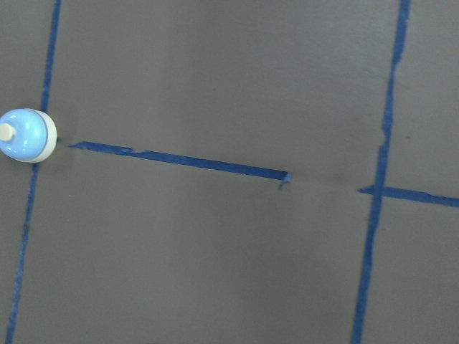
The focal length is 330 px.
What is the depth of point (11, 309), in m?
0.408
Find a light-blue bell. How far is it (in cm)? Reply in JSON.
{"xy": [27, 129], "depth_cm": 37.1}
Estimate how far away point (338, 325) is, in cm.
34.1
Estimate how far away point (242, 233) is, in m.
0.361
